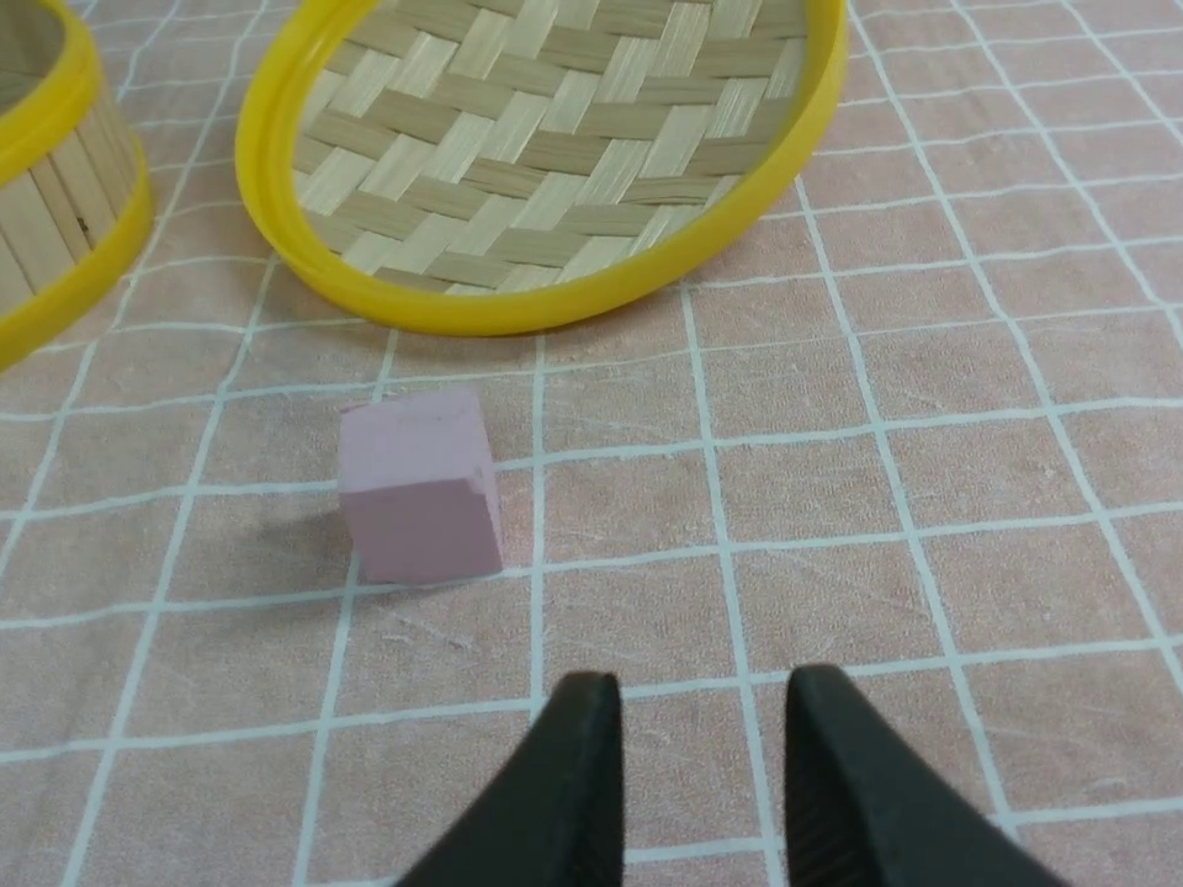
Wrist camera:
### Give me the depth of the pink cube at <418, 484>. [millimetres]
approx. 262 millimetres

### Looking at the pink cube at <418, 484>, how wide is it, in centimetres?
approx. 3.6 centimetres

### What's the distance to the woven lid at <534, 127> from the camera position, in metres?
approx. 0.418 metres

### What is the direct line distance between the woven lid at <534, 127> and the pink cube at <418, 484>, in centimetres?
approx. 20.3 centimetres

